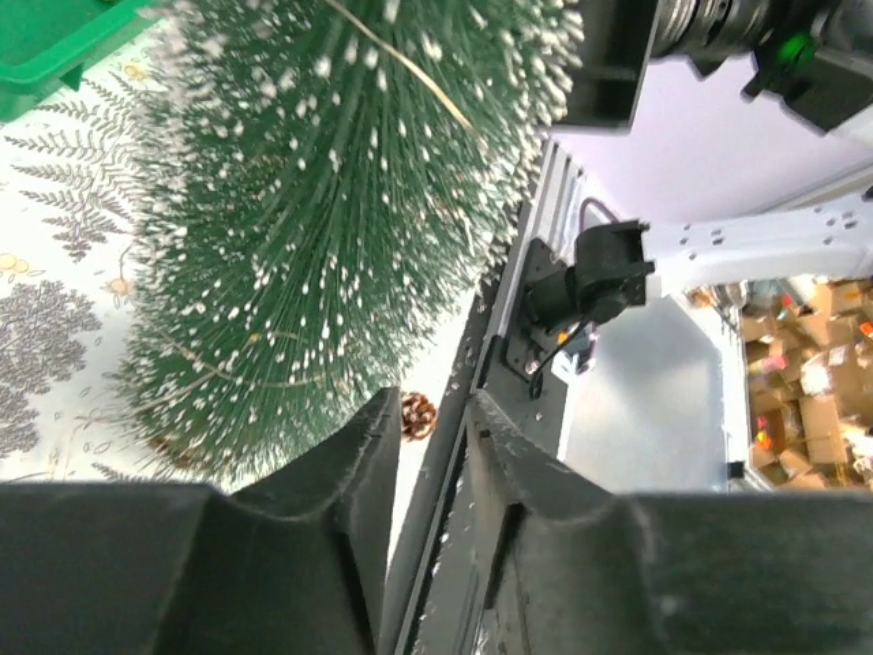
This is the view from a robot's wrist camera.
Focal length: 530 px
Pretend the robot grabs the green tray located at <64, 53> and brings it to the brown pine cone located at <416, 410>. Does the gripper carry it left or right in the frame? right
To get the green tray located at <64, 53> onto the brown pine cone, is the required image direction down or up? down
